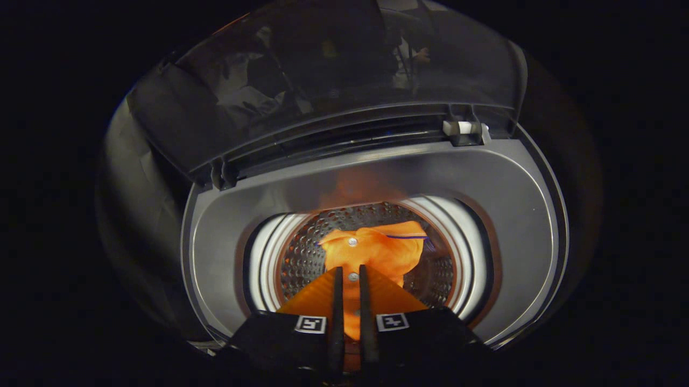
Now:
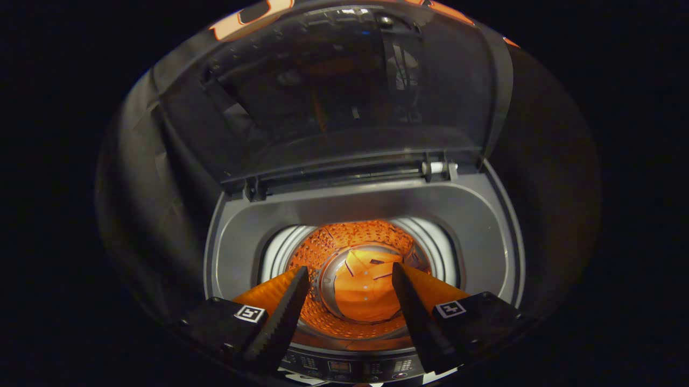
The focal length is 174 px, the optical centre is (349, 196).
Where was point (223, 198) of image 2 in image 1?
[194, 190]
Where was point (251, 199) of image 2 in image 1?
[220, 187]
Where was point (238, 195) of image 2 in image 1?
[210, 185]
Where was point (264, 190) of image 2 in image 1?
[235, 174]
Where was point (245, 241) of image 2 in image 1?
[222, 239]
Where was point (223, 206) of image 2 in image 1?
[194, 200]
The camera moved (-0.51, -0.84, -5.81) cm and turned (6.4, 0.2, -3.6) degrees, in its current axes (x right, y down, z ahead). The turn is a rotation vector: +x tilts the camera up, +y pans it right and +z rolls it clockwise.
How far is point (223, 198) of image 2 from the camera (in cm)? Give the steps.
Match in image 1: (194, 190)
Lens distortion: too large to triangulate
Depth by eye ≈ 21.1 cm
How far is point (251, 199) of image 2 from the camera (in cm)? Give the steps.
Match in image 1: (220, 187)
Lens distortion: too large to triangulate
Depth by eye ≈ 20.5 cm
